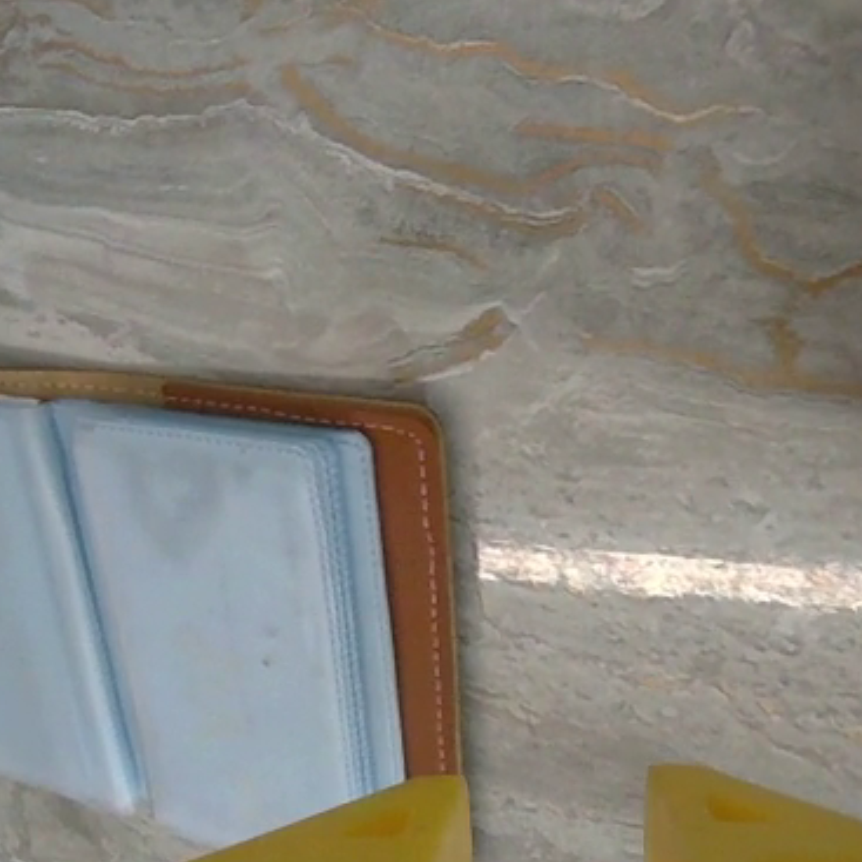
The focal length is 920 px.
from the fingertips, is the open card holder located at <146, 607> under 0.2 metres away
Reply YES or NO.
YES
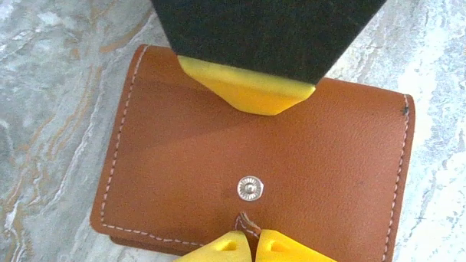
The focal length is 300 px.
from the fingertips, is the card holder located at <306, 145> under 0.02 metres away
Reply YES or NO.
NO
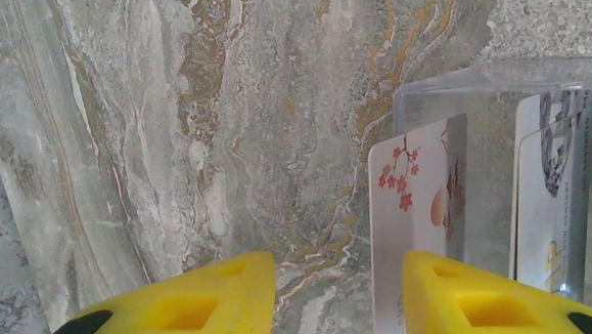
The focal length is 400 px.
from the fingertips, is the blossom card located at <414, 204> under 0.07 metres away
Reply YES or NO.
YES
